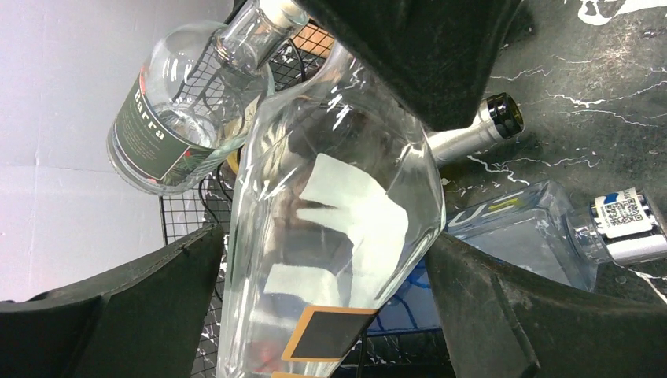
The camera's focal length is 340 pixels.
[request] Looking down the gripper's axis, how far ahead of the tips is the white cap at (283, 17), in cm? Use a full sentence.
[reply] In the gripper's forward direction, the gap from the tips to the white cap at (283, 17) measures 11.4 centimetres.
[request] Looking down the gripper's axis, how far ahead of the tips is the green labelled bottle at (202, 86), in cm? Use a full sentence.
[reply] In the gripper's forward direction, the gap from the tips to the green labelled bottle at (202, 86) measures 11.6 centimetres.
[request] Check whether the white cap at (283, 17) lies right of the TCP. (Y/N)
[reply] N
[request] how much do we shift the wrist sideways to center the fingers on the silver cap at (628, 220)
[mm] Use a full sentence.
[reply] The horizontal offset in the image from the tool tip to the silver cap at (628, 220) is 137 millimetres right.
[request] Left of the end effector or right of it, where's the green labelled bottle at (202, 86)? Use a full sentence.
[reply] From the hand's current position, the green labelled bottle at (202, 86) is to the left.
